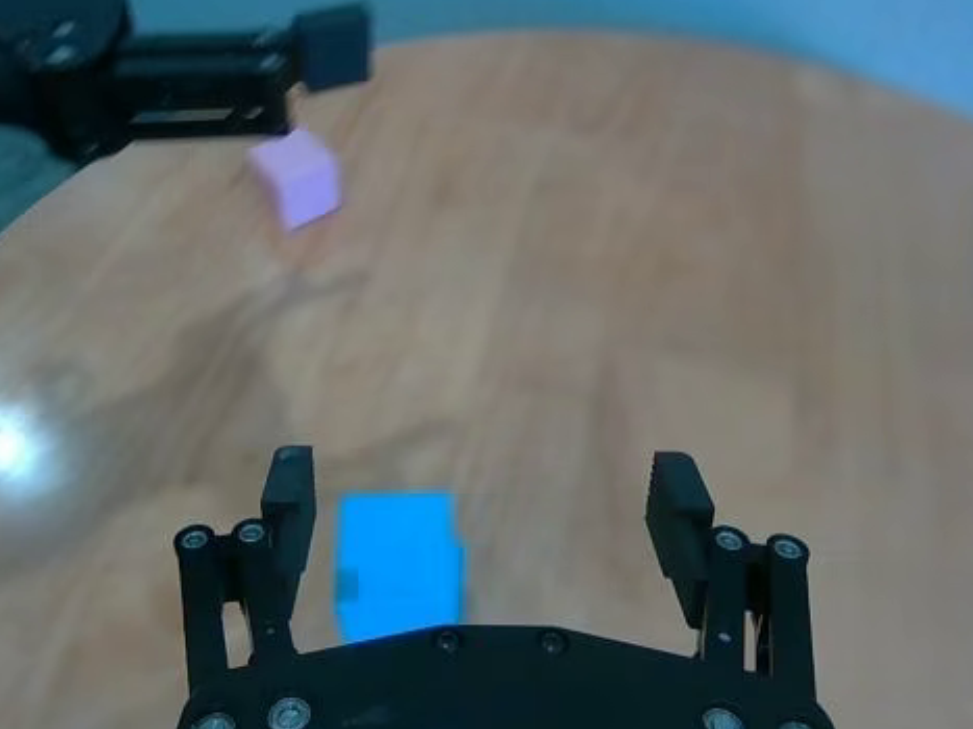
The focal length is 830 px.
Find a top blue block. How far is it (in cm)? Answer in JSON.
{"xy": [398, 565], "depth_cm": 21.5}
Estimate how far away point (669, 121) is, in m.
0.442
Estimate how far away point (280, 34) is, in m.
0.185
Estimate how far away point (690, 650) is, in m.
0.251
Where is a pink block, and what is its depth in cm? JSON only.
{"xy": [298, 178], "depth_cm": 37.1}
